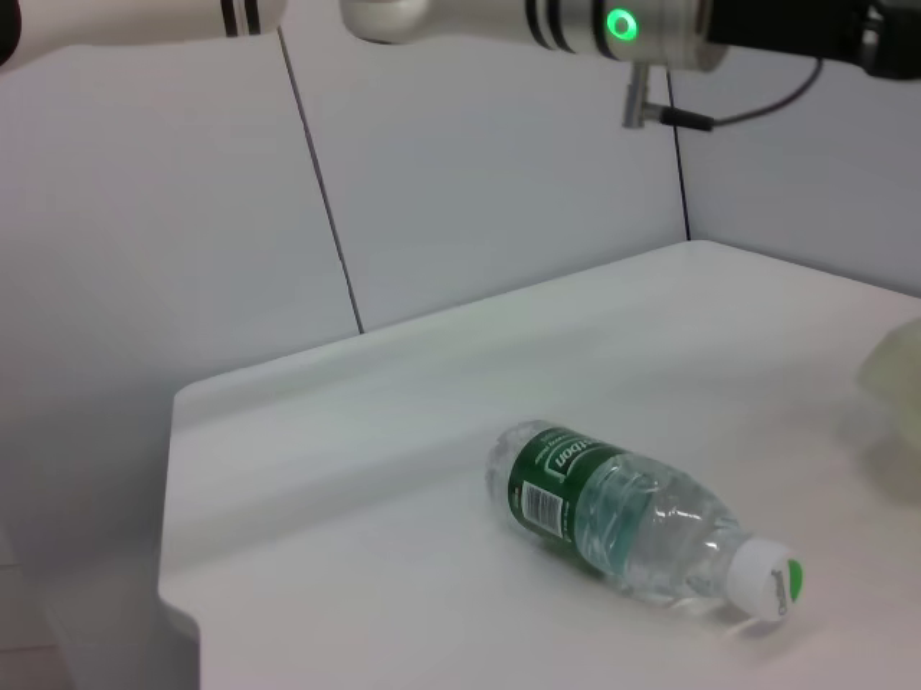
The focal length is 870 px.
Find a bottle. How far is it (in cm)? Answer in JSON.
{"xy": [625, 511], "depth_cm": 40.7}
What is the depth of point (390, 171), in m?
0.891
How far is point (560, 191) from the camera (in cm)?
96.2
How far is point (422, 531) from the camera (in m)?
0.522
